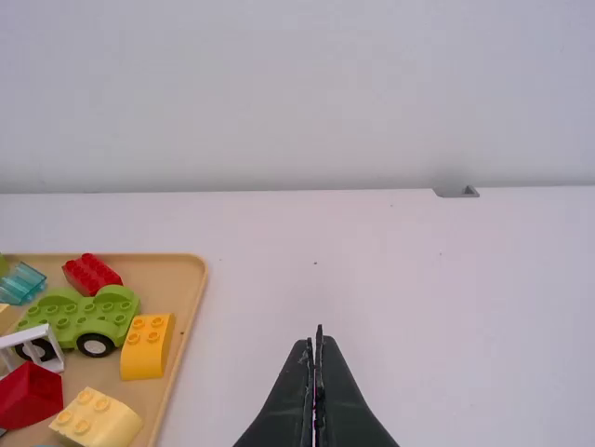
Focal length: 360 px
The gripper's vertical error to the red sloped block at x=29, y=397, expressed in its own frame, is 14 centimetres down.
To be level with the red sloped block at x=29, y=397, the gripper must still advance 10 centimetres.
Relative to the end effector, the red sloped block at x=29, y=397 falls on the left.
